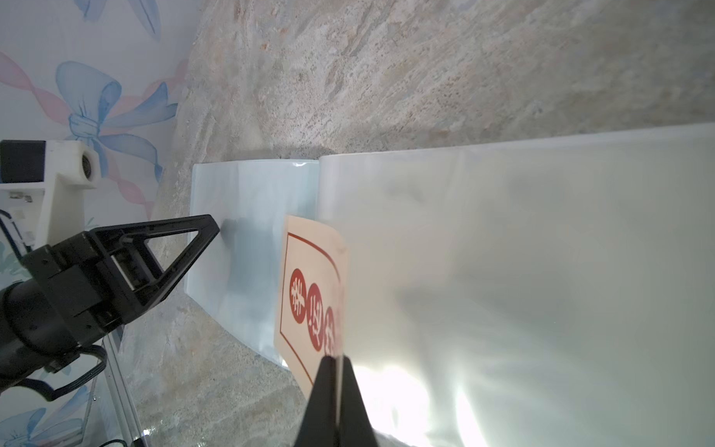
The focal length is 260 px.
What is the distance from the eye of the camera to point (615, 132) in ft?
0.38

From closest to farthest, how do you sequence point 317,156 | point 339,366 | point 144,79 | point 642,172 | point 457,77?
point 339,366 < point 642,172 < point 457,77 < point 317,156 < point 144,79

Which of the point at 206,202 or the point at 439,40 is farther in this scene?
the point at 206,202

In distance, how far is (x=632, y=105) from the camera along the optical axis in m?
0.11

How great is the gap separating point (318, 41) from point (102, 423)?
67.2cm

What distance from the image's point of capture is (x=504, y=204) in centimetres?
13.6

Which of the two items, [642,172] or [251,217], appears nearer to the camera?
[642,172]

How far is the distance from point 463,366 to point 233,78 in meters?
0.31

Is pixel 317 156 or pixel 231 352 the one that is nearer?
pixel 317 156

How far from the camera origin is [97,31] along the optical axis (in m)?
0.30

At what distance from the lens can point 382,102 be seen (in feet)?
0.57

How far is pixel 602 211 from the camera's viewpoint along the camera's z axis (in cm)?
11.7

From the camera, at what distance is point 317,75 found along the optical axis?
0.20 m

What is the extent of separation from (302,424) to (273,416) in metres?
0.19

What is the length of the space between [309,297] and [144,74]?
0.42m

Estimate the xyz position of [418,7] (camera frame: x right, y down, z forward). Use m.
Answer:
(0.037, -0.124, 0.163)

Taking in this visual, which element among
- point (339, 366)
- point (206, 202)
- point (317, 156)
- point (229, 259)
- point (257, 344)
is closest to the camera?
point (339, 366)

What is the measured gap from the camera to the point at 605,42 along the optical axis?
0.390 feet

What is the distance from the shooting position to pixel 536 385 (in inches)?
4.98

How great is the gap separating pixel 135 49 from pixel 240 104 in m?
0.22

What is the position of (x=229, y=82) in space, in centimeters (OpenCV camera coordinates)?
(-13.6, -13.9, 26.7)

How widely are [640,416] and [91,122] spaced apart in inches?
21.63

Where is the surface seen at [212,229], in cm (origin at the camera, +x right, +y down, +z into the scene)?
(-12.7, 0.5, 21.9)
